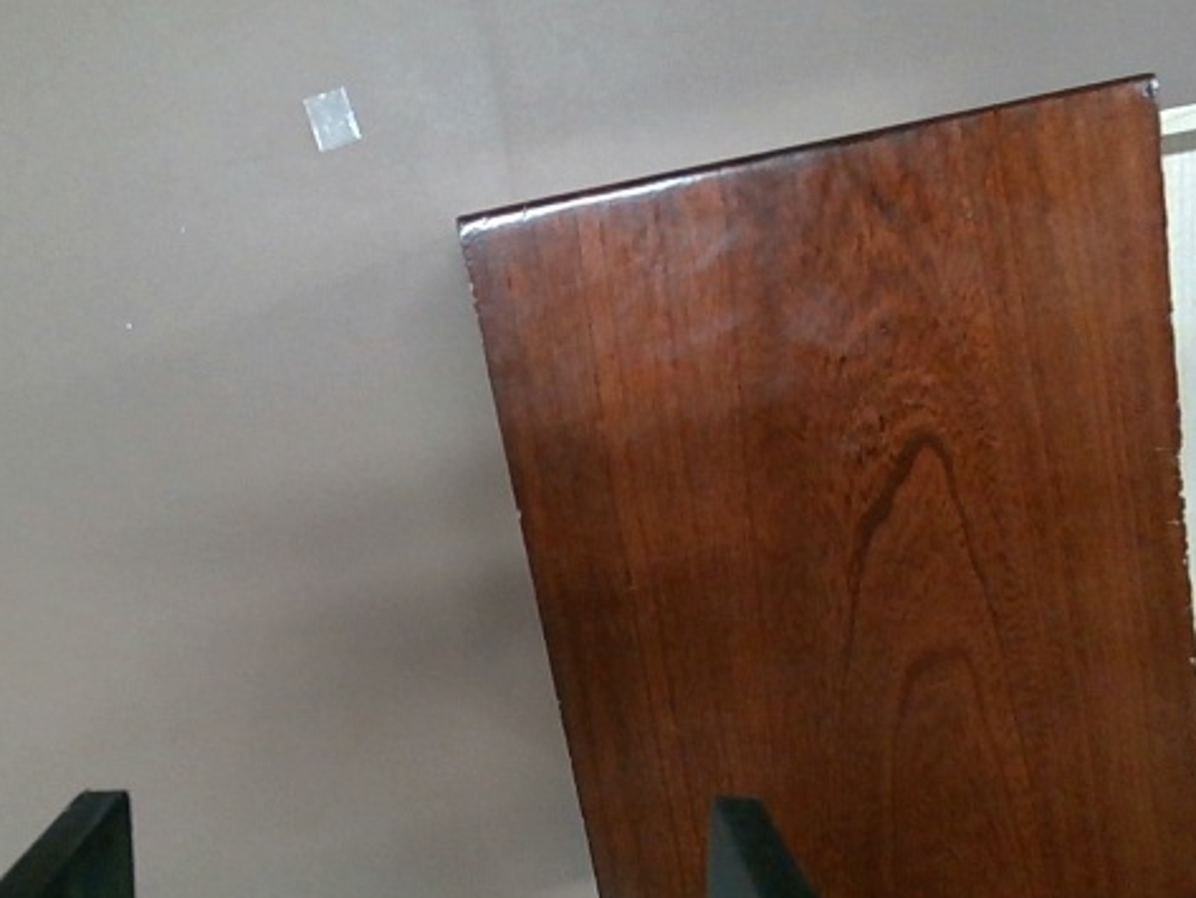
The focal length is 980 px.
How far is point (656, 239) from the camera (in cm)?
35.4
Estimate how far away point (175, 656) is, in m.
0.601
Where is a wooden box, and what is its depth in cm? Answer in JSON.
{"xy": [855, 542], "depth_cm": 37.7}
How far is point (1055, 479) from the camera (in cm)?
37.3
